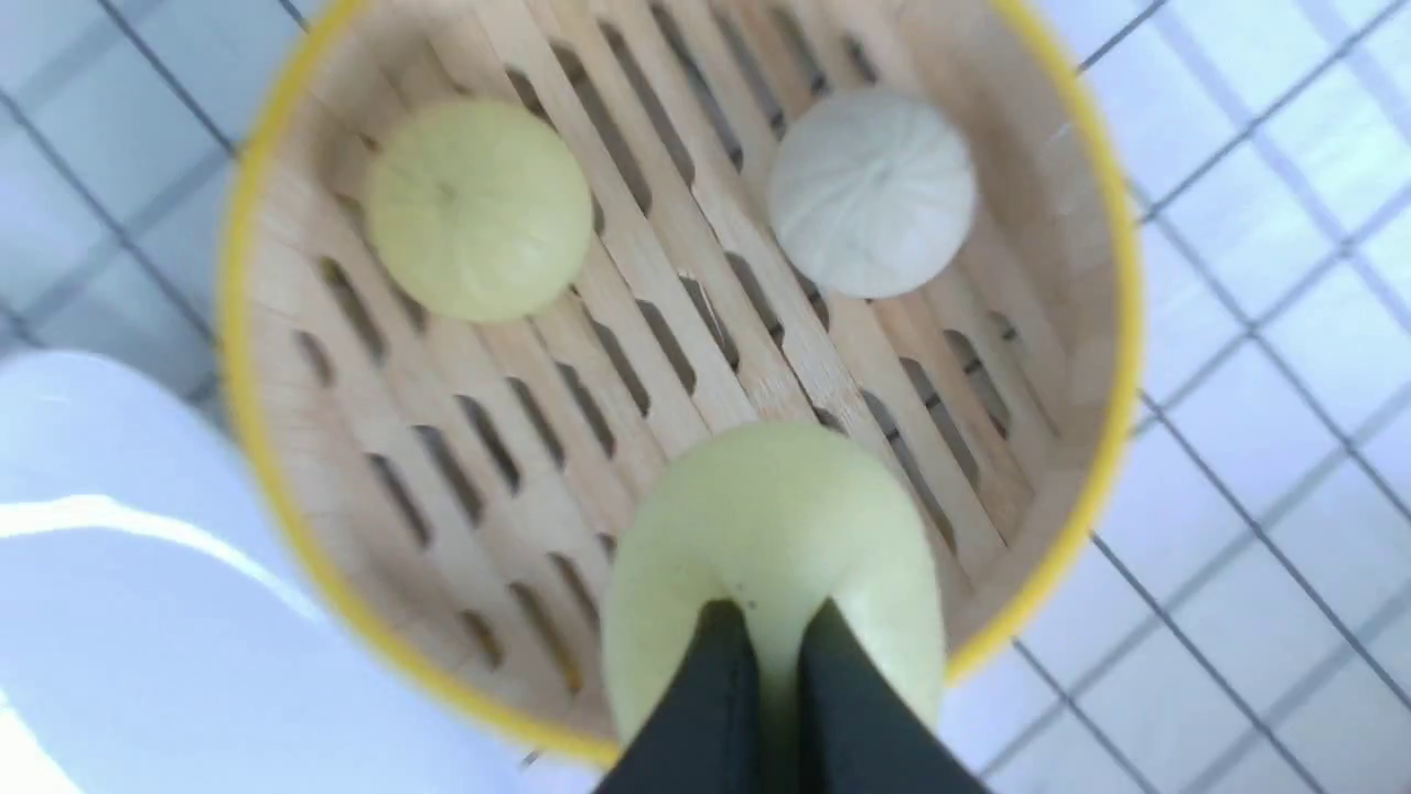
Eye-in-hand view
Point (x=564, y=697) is 41mm above the tabletop.
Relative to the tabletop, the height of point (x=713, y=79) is 27mm.
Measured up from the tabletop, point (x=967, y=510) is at 35mm.
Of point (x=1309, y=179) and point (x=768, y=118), point (x=768, y=118) is higher.
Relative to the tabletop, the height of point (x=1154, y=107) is 0mm.
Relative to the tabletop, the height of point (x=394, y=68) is 40mm.
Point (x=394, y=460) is 35mm above the tabletop.
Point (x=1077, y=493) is 60mm above the tabletop.
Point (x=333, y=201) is 37mm above the tabletop.
